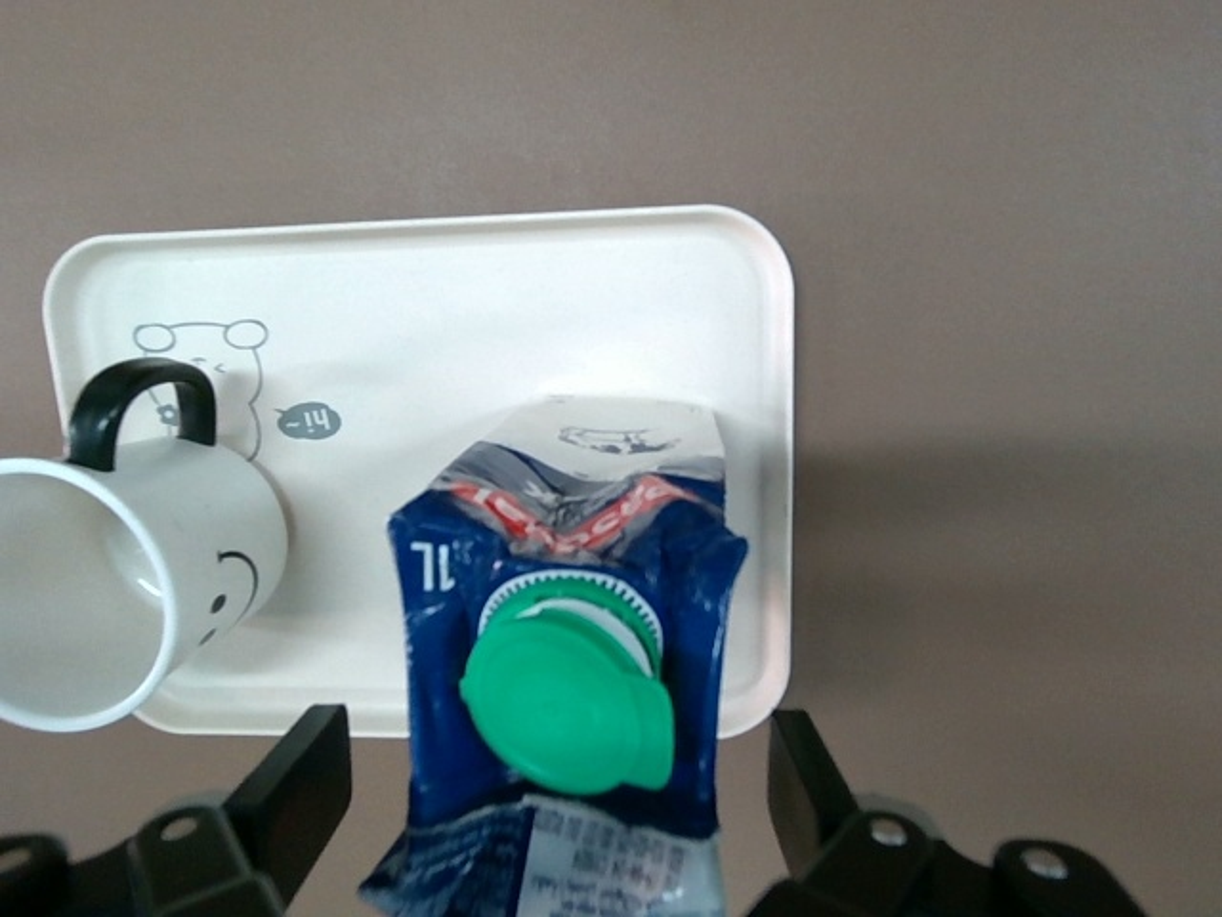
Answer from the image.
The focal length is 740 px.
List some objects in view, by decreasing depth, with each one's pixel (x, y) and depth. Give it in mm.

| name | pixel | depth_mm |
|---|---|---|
| white mug | [117, 566] | 316 |
| white tray | [352, 363] | 311 |
| blue pouch with green cap | [568, 579] | 118 |

